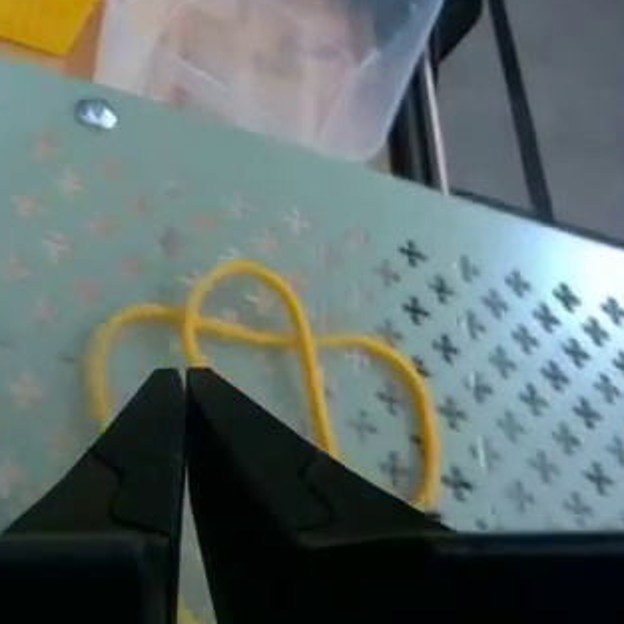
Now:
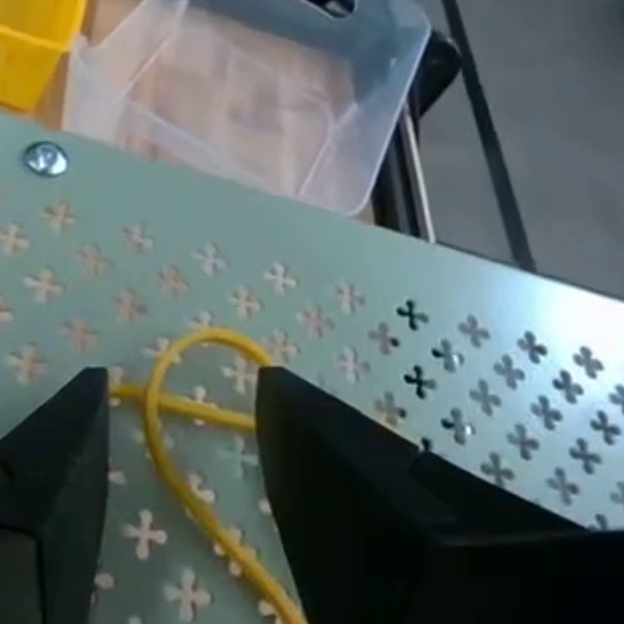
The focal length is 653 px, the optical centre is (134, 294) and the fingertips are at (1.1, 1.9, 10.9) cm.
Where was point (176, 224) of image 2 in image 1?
[208, 173]
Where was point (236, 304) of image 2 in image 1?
[259, 241]
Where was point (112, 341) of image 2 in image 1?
[156, 272]
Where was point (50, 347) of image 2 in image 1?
[105, 278]
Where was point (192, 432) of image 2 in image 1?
[222, 346]
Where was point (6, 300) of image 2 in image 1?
[68, 235]
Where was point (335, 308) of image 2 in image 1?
[344, 246]
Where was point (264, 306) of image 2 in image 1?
[282, 243]
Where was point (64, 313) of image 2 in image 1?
[116, 249]
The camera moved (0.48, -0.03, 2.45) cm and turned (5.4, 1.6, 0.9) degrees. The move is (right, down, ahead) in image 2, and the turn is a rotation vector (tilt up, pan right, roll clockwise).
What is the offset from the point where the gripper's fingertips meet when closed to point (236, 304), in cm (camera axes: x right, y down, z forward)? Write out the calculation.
Match in image 1: (259, 241)
Lens distortion: small
Without the rotation = (259, 241) rotated by (-5.4, -1.6, -0.9) degrees = (239, 301)
Parallax in x = 239 - 236 = 3 px, too small to triangulate
Depth ≈ 12.8 cm
Right of the camera = (x - centre x) * depth / focal length = (236 - 134) * 12.8 / 653 = 2.0 cm
Down from the camera = (y - centre y) * depth / focal length = (304 - 294) * 12.8 / 653 = 0.2 cm
From the fingertips = (right, down, depth) - fingertips = (2.0, 0.2, 12.8) - (1.1, 1.9, 10.9) = (0.9, -1.7, 1.9) cm
Would the fingertips close on that exact spot? no
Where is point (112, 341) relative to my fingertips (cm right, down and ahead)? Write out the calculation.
Match in image 1: (156, 272)
Lens distortion: small
Without the rotation = (156, 272) rotated by (-5.4, -1.6, -0.9) degrees = (138, 333)
Parallax in x = 138 - 112 = 26 px
Pixels from centre = 138 - 134 = 4 px
Depth = (focal length * move right - pixels from centre * move ahead) / parallax = (653 * 0.48 - 4 * 2.45) / 26 = (313.44 - 9.8) / 26 = 303.64 / 26 = 11.7 cm
Right of the camera = (x - centre x) * depth / focal length = (112 - 134) * 11.7 / 653 = -0.4 cm
Down from the camera = (y - centre y) * depth / focal length = (341 - 294) * 11.7 / 653 = 0.8 cm
From the fingertips = (right, down, depth) - fingertips = (-0.4, 0.8, 11.7) - (1.1, 1.9, 10.9) = (-1.5, -1.1, 0.8) cm
Would the fingertips close on that exact spot? maybe
